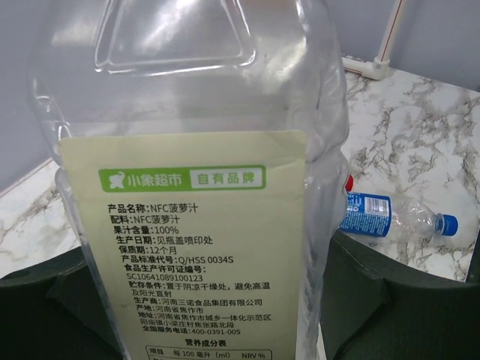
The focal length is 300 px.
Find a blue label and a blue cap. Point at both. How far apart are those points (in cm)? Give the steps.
Blue label: pixel (369, 211), depth: about 40.9 cm
Blue cap: pixel (451, 223), depth: about 40.7 cm
Difference across the image: about 11.6 cm
Depth difference = 40.9 - 40.7 = 0.2 cm
Total distance = sqrt(difference across the image^2 + depth difference^2) = sqrt(11.6^2 + 0.2^2) = 11.6 cm
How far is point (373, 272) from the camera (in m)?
0.076
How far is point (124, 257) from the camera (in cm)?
6.9
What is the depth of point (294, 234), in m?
0.064
